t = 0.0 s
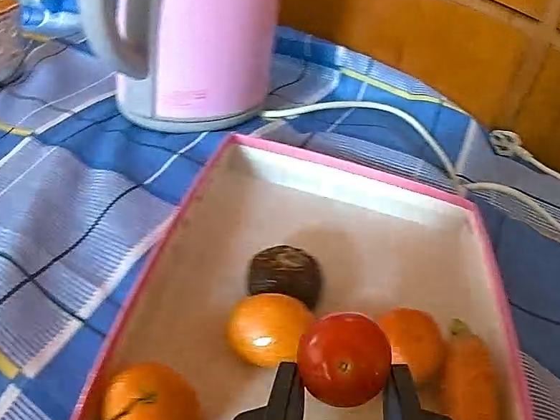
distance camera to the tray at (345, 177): 306 millimetres.
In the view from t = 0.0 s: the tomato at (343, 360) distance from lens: 108 millimetres.
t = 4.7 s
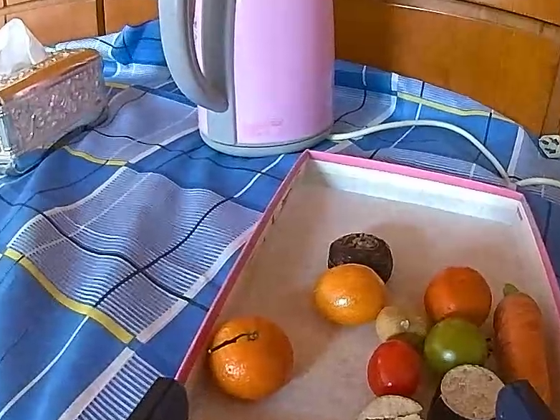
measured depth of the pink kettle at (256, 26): 335 millimetres.
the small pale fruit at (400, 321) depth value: 224 millimetres.
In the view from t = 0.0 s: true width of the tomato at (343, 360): 24 millimetres.
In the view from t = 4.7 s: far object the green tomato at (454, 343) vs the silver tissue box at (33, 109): The silver tissue box.
